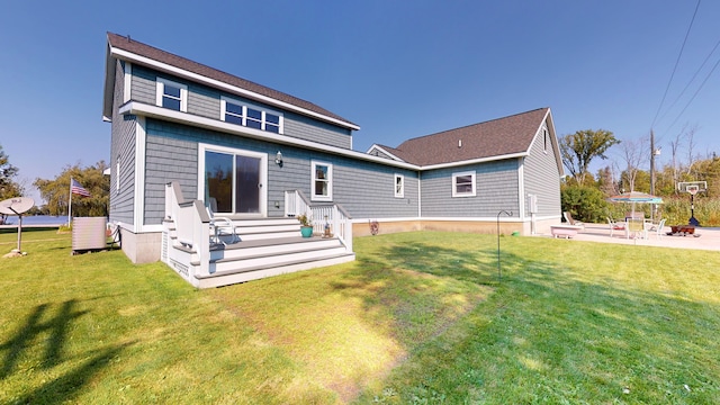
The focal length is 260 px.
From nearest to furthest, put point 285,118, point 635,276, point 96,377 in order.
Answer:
point 96,377
point 635,276
point 285,118

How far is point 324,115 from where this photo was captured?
13.3 meters

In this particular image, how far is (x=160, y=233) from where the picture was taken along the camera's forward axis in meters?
6.23

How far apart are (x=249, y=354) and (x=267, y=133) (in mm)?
6910

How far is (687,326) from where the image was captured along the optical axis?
3.01 metres

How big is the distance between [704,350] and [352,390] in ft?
11.2

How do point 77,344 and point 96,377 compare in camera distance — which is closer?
point 96,377

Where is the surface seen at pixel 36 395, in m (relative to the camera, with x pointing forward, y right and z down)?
(1.86, -2.30, 1.37)

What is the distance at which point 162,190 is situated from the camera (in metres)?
6.31

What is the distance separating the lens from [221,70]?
12.2 meters

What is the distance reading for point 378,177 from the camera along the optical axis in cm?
1235

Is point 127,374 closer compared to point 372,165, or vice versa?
point 127,374

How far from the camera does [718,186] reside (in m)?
22.8

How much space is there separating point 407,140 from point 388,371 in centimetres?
1861

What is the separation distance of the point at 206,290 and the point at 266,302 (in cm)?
124

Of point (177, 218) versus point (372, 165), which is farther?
point (372, 165)

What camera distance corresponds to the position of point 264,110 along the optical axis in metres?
11.0

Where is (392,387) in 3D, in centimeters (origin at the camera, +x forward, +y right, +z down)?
(198, 24, 140)

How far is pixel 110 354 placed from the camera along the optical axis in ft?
7.90

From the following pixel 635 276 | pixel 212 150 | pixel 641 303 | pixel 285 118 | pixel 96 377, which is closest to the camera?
pixel 96 377

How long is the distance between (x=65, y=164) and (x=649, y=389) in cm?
4465

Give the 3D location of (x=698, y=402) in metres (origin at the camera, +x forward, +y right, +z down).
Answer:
(1.83, 2.37, 1.40)

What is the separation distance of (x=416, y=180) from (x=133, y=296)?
12820 millimetres
